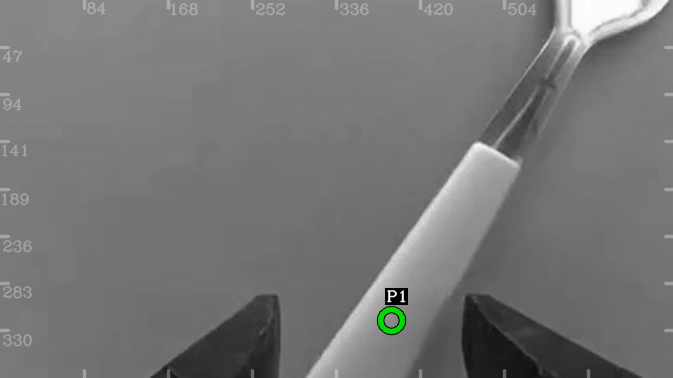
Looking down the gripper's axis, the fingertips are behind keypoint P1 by one centimetre.
